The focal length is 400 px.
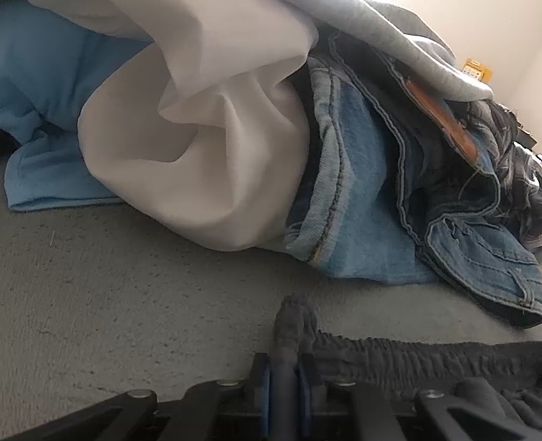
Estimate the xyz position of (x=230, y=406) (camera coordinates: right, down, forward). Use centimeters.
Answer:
(-1.0, 4.4, 8.7)

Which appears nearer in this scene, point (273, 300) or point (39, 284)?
point (39, 284)

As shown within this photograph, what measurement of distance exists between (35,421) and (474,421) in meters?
0.096

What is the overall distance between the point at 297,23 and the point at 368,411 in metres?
0.144

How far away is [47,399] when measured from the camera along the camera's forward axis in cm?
7.4

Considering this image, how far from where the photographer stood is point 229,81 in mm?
140

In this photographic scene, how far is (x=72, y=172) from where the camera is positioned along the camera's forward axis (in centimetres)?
15.6

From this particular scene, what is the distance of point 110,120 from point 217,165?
48 millimetres

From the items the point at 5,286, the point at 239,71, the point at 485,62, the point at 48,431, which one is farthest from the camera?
the point at 485,62

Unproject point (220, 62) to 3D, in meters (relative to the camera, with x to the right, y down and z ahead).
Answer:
(-0.017, -0.055, 0.131)

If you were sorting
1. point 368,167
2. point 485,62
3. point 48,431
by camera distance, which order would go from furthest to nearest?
1. point 485,62
2. point 368,167
3. point 48,431

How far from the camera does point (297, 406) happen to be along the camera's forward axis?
10.0cm

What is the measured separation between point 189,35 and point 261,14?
32 mm

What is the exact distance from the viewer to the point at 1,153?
0.148 metres

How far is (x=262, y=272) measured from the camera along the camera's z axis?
6.33 inches

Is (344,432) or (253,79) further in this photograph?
(253,79)

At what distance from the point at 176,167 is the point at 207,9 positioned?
61mm

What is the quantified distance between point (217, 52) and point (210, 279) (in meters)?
0.079

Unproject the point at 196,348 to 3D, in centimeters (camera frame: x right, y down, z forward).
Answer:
(-2.2, 3.6, 10.9)

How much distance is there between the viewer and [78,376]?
0.275 feet

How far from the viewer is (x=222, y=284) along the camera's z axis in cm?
14.0

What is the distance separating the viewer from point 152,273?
0.128 m
